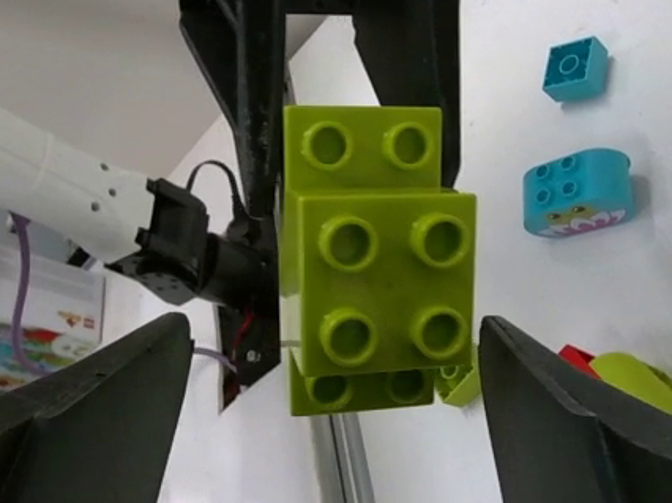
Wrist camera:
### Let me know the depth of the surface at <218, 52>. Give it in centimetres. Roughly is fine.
It's roughly 16 cm from the lens.

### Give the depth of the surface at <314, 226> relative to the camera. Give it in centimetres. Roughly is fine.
10 cm.

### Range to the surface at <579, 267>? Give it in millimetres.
357 mm or so.

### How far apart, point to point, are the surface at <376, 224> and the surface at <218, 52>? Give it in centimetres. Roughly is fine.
Roughly 8 cm in a straight line.

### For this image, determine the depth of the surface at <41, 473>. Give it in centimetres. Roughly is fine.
8 cm, roughly.

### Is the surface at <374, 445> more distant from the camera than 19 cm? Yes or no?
yes

